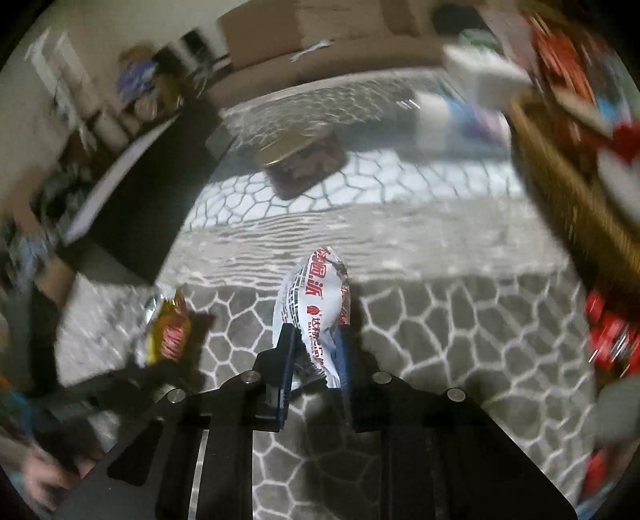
> how far between the gold lid located at (285,148) and the spot located at (135,199)
(Unit: cm)
approx. 19.0 cm
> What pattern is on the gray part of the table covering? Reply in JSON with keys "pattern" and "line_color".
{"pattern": "irregular cell-like or pebble shapes", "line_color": "white"}
> Find the distance between the spot located at (135,199) and the camera. (Unit: cm)
approx. 23.2 cm
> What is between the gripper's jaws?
A white packet with red lettering
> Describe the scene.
A black gripper reaches over a table with a gray and white patterned covering, with a white and red packet between its jaws. A yellow and red packet, a tin-like container and a wicker basket are also around the table. A brown sofa is in the background, and the room looks cluttered.
> Could you estimate how far the gold lid located at (285,148) is from the camera? (Unit: cm)
approx. 23.8 cm
